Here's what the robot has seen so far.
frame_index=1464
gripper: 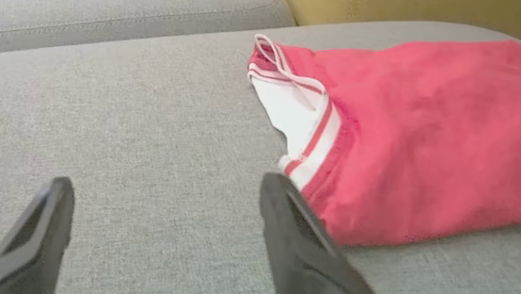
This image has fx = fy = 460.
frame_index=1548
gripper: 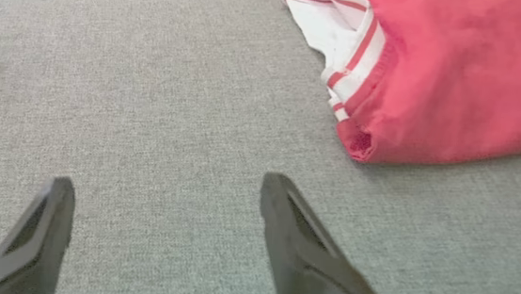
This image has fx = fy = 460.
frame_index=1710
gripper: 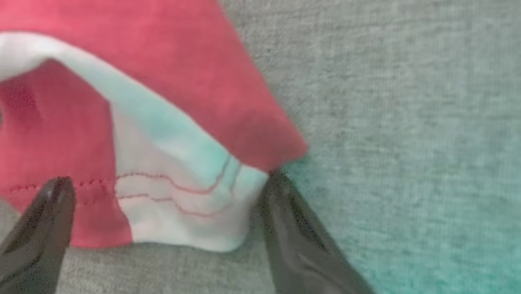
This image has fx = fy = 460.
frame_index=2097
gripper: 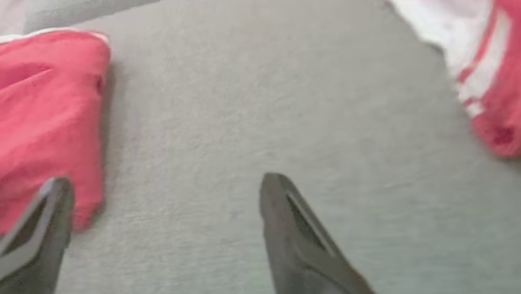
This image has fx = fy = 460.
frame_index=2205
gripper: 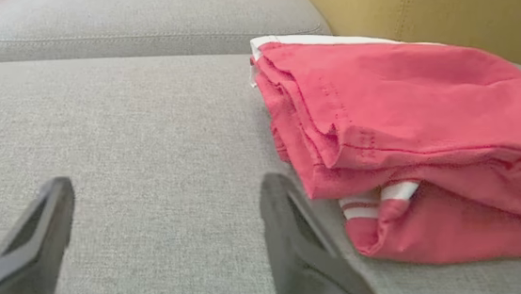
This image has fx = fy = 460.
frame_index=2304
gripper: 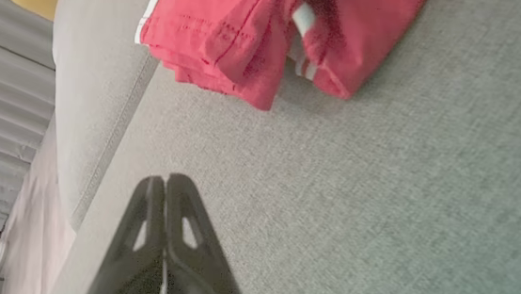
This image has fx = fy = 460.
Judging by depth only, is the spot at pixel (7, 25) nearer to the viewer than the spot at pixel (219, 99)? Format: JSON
{"result": false}
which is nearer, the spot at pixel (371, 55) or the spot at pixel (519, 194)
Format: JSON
{"result": "spot at pixel (519, 194)"}
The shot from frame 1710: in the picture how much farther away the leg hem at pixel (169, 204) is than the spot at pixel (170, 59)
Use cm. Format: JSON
{"result_cm": 2.4}
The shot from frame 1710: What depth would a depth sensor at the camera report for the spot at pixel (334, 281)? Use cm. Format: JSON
{"result_cm": 7.8}
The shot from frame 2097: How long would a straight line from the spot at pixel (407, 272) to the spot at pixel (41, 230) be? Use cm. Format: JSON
{"result_cm": 13.8}
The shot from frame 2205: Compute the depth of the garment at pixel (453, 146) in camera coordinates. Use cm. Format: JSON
{"result_cm": 22.9}
